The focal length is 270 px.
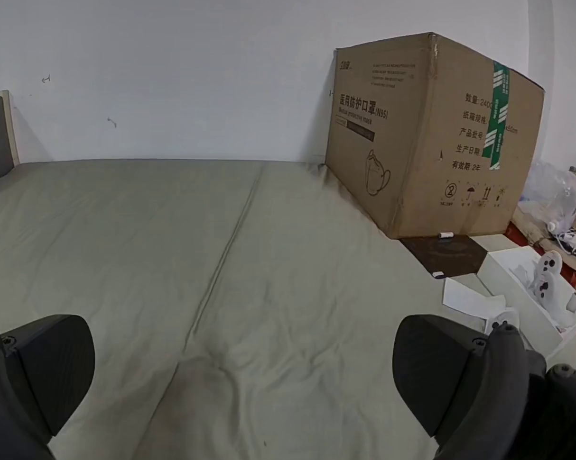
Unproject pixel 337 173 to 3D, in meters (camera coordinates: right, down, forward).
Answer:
(0.197, -0.217, 1.039)

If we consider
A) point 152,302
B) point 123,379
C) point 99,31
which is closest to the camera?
point 123,379

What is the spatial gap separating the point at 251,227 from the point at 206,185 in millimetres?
284

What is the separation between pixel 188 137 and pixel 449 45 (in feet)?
3.168

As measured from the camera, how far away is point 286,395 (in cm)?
30.2

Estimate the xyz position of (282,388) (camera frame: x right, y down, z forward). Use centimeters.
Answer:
(0.0, 20.2, 31.1)

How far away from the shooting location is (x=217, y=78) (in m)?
0.904

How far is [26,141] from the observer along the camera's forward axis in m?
0.807

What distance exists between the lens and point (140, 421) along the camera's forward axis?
0.228 meters

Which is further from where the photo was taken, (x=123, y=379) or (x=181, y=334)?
(x=181, y=334)

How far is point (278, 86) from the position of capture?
3.181ft

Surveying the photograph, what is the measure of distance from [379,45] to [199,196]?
2.275 ft

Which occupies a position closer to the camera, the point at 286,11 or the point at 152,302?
the point at 152,302

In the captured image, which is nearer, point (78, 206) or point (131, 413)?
point (131, 413)

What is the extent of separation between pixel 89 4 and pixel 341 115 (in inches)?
44.79

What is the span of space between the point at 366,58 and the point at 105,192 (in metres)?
0.924

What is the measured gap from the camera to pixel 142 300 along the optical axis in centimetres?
38.9

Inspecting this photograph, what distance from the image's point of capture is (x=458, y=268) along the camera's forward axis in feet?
1.888

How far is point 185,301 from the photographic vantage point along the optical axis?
409 millimetres

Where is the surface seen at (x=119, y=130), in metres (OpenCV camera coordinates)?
(-0.697, -0.405, 0.918)

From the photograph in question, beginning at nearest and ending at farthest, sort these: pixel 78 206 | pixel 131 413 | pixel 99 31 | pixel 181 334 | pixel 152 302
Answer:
pixel 131 413 → pixel 181 334 → pixel 152 302 → pixel 78 206 → pixel 99 31

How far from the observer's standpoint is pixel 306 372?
1.100 ft

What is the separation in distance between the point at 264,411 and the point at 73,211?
0.680 meters
